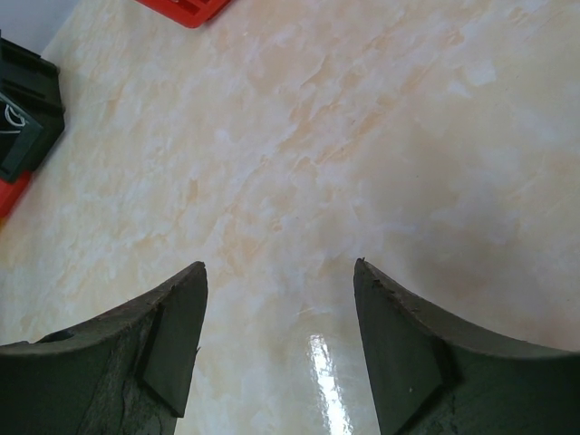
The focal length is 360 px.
Input: please estimate depth for the black bin at <23, 118>
(Unit: cm) A rough figure will do.
Output: 46 cm
Input: please estimate depth for the point at <327, 272>
(Unit: cm) A rough figure will do.
Output: 21 cm
Input: please estimate depth for the point at <152, 34>
(Unit: cm) A rough figure will do.
Output: 39 cm
Input: please estimate depth for the point at <83, 278>
(Unit: cm) A rough figure will do.
Output: 39 cm
Input: please estimate depth for the point at <171, 256>
(Unit: cm) A rough figure will do.
Output: 30 cm
Input: please estimate depth for the point at <113, 178>
(Unit: cm) A rough figure will do.
Output: 38 cm
Input: Compute the depth of the point at <484, 197> in camera coordinates. (Unit: cm) A rough figure will do.
Output: 17 cm
